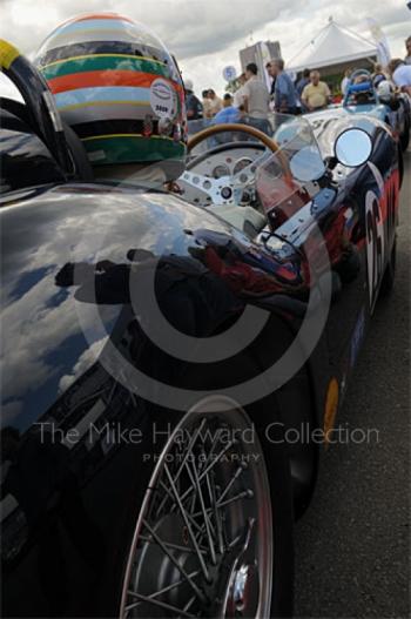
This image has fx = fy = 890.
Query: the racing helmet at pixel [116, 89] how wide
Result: My estimate is 0.23 meters.
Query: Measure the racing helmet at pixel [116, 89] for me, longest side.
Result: My estimate is 0.35 meters.
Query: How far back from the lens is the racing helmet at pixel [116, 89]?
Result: Close to 1.61 meters.
